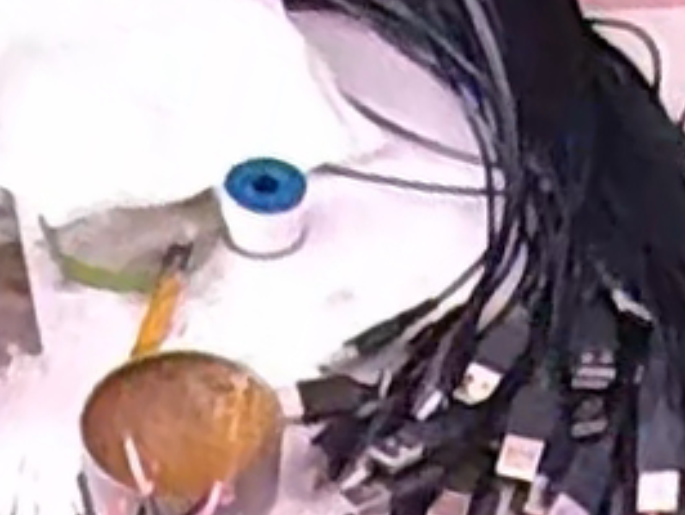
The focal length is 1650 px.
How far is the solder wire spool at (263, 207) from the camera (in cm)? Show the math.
Endpoints: (266, 155), (266, 260)
Real size ≈ 3.9 cm
Size in pixels = 260 − 155 = 105 px
Distance = focal length × real size ÷ size in pixels = 1650 × 3.9 ÷ 105 = 61.3 cm
